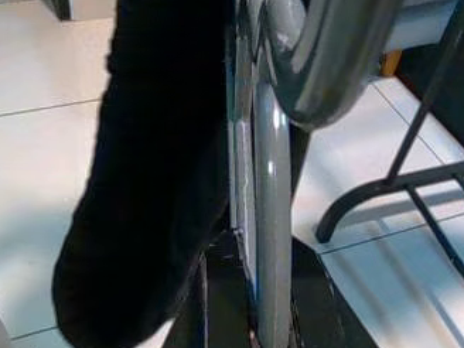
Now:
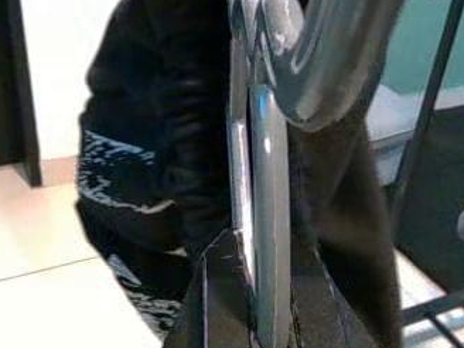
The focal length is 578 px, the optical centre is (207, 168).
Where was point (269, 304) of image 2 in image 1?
on the gripper
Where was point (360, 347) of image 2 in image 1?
on the gripper
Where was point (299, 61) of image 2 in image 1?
on the gripper
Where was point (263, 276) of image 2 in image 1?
on the gripper
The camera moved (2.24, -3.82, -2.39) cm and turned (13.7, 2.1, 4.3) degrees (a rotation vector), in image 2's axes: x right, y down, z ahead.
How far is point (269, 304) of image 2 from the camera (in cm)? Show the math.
Same point in image 1: it moves with the camera, so can't triangulate
Estimated depth ≈ 7.2 cm
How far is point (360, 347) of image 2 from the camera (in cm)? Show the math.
Same point in image 1: it moves with the camera, so can't triangulate
Estimated depth ≈ 7.3 cm
